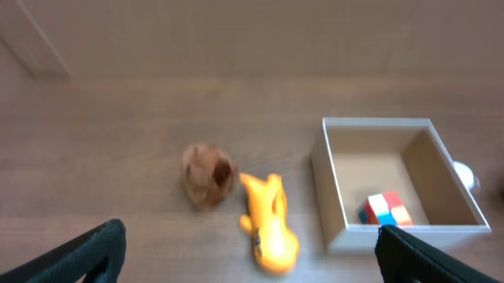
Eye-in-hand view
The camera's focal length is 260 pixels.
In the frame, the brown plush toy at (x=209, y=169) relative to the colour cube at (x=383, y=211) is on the left.
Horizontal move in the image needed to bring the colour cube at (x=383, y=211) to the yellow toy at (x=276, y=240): left.
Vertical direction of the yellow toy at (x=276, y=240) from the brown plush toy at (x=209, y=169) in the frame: down
